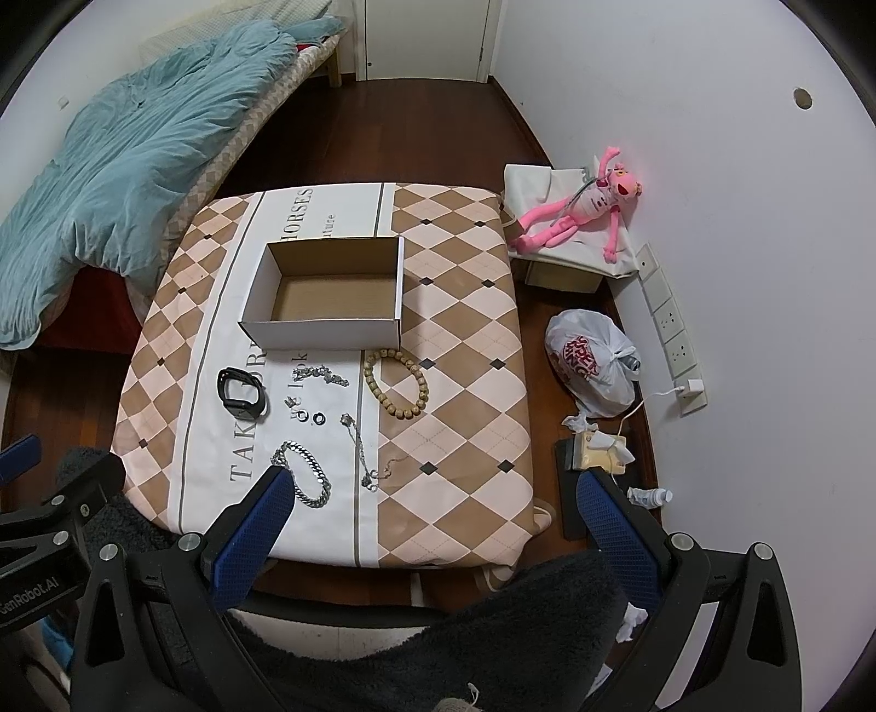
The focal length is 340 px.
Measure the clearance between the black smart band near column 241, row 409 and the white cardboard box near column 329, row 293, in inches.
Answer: ~1.3 inches
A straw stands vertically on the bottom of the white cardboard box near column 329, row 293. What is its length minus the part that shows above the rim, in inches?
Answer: ~2.7 inches
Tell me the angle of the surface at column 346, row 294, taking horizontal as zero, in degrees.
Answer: ~1°
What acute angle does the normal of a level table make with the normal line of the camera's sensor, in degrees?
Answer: ~26°
